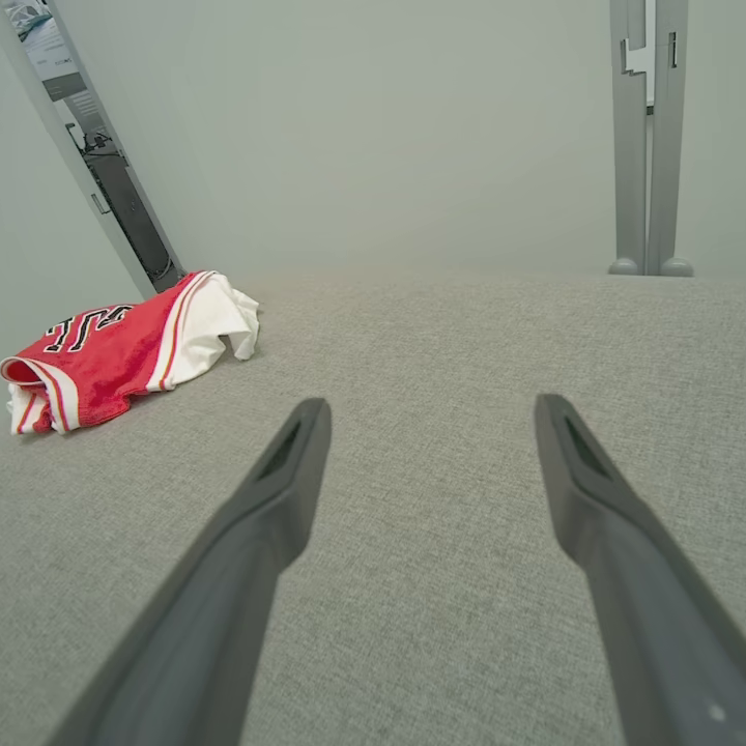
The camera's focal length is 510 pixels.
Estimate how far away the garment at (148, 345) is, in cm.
42.3
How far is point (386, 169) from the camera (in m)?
0.80
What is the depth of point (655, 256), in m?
0.69
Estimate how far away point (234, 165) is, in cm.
94.9
